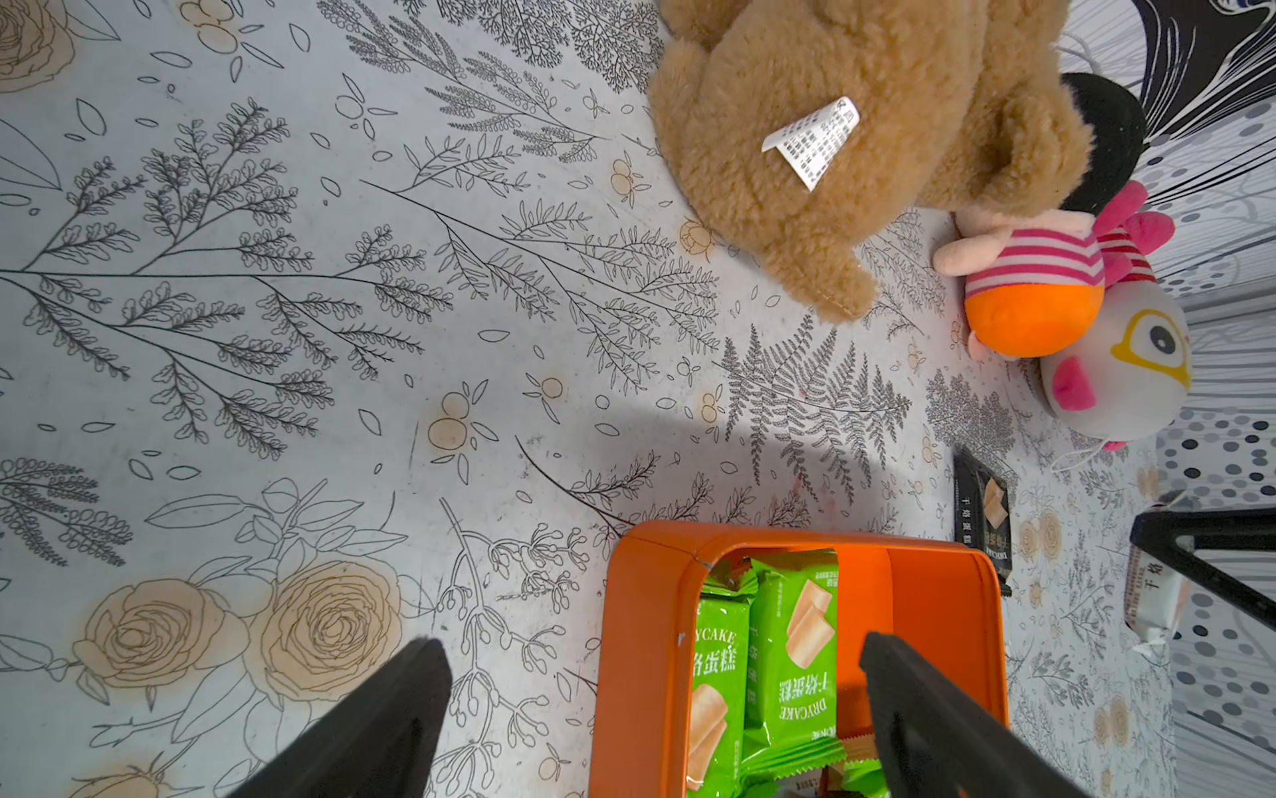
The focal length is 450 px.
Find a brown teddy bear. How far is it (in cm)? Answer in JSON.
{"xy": [759, 59], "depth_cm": 16.7}
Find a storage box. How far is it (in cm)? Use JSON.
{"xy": [919, 591], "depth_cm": 25.2}
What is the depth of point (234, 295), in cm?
13.8
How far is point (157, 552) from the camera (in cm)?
12.4
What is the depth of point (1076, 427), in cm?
37.4
